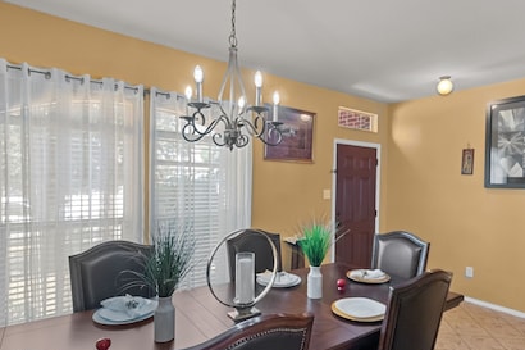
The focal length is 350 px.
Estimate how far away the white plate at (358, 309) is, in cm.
173.4
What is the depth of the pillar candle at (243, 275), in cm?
153.2
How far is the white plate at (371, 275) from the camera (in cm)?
232.4
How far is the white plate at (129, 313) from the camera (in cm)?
155.2
